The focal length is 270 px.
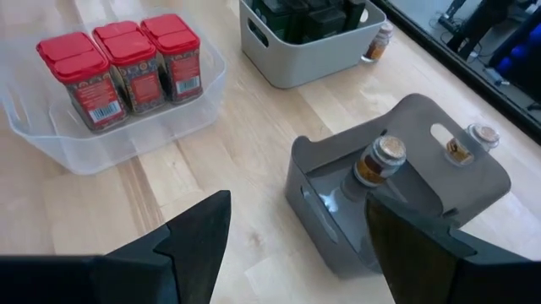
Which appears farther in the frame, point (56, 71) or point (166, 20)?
point (166, 20)

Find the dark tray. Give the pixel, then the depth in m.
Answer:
(414, 179), 0.351 m

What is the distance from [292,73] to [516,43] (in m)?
2.450

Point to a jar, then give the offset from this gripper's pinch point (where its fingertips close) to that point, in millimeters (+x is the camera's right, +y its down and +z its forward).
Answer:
(379, 160), offset (104, -11, 185)

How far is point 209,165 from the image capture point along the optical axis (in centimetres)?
32.0

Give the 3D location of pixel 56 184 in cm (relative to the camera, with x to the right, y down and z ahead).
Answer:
(-22.5, 3.1, 28.1)

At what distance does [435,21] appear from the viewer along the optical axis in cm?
242.5

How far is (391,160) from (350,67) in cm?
22.4

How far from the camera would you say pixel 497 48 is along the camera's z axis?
83.92 inches

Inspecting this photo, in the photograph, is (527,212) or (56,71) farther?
(527,212)

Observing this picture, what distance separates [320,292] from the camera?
263 millimetres

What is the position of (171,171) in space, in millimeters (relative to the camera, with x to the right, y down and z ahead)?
(-115, 19, 309)

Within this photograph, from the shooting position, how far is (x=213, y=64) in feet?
1.079

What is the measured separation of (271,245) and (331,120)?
7.74 inches

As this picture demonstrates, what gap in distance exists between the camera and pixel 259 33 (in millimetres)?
378

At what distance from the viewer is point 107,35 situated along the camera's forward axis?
286 millimetres

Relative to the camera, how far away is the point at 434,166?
1.095 ft

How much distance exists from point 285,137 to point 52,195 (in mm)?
262

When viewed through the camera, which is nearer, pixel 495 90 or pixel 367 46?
pixel 367 46
